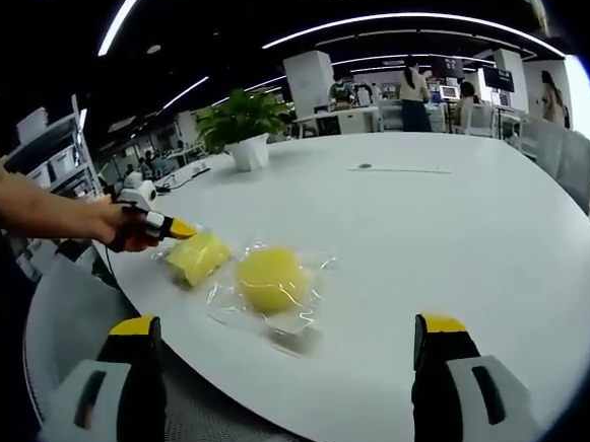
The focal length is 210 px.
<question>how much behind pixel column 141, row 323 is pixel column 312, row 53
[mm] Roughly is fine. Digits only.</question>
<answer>4368</answer>
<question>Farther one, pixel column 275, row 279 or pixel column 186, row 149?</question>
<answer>pixel column 186, row 149</answer>
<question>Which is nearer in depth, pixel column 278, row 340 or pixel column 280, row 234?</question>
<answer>pixel column 278, row 340</answer>
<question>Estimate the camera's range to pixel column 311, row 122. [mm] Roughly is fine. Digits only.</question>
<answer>3685</answer>
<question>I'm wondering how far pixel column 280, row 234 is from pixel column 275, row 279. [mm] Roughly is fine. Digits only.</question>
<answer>155</answer>
